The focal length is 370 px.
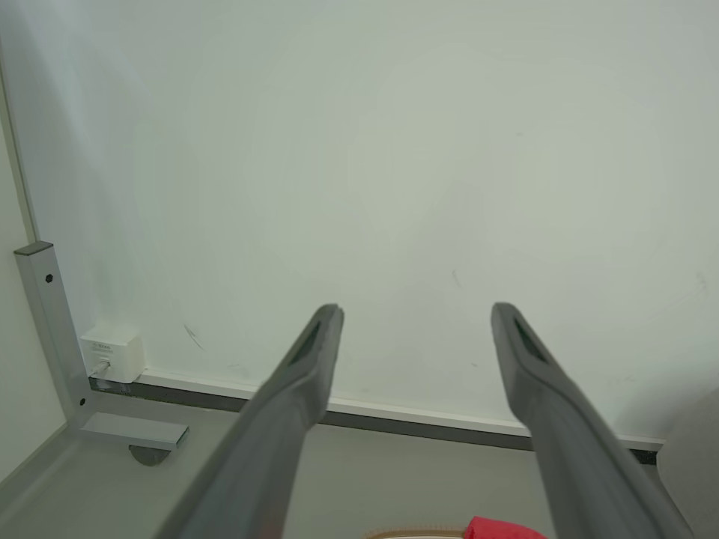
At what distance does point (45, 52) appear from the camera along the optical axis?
584 millimetres

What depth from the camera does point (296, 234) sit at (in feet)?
2.07

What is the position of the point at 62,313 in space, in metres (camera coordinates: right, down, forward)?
(-0.441, 0.066, 0.581)

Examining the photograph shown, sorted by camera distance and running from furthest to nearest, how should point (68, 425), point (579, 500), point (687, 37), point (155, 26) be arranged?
1. point (68, 425)
2. point (155, 26)
3. point (687, 37)
4. point (579, 500)

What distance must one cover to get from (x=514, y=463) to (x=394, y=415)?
0.27 meters

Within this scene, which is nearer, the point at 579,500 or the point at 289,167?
the point at 579,500

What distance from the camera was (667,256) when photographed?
0.55 metres

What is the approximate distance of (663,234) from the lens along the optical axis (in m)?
0.54

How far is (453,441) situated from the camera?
74.3cm

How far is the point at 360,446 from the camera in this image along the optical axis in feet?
2.38

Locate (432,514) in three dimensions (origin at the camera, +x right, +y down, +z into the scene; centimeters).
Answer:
(12.4, 42.6, 59.5)

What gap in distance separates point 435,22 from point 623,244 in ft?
1.47

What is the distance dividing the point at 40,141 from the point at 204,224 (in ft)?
0.95

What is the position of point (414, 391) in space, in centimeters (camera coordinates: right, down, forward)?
(11.0, 24.8, 71.7)

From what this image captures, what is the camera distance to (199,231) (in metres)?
0.65

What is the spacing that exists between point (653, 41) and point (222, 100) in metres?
0.61

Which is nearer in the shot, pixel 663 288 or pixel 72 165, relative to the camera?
pixel 663 288

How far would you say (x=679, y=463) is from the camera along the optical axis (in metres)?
0.52

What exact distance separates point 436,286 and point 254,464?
1.914ft

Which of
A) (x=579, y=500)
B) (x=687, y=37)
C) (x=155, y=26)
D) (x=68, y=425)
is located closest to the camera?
(x=579, y=500)

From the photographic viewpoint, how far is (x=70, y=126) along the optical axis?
61.9 cm

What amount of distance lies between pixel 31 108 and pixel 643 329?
3.595ft

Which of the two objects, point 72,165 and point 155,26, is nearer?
point 155,26
